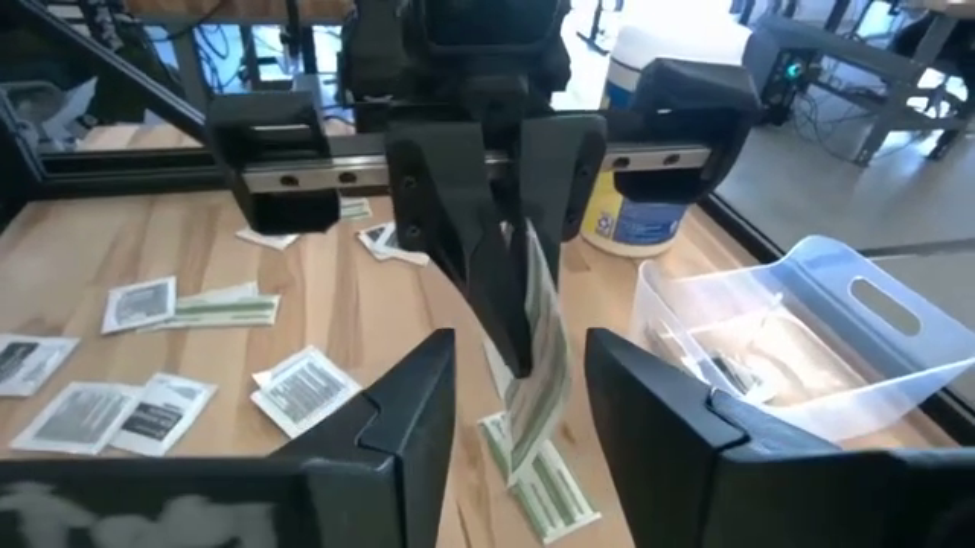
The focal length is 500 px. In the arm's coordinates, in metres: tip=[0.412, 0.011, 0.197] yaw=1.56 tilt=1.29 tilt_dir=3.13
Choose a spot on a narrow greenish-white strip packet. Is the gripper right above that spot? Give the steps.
Narrow greenish-white strip packet: at (537, 381)
Spot straight below the gripper: below the image
Offset right in the image ≈ 0.004 m
Offset up in the image ≈ 0.013 m
Image right, in the arm's axes = (cos(yaw), sin(yaw)) = (cos(1.56), sin(1.56)) = (0.011, 1.000)
Image up, in the arm's axes = (-sin(yaw), cos(yaw)) = (-1.000, 0.011)
Move = offset right × image right + offset up × image up = 0.004 × (0.011, 1.000) + 0.013 × (-1.000, 0.011) = (-0.013, 0.004) m
Target = tip + move = (0.412, 0.011) + (-0.013, 0.004) = (0.399, 0.015) m
Length of the move = √((-0.013)² + 0.004²) = 0.014 m
Lined up (within 0.02 m)? 0.014 < 0.02, so yes
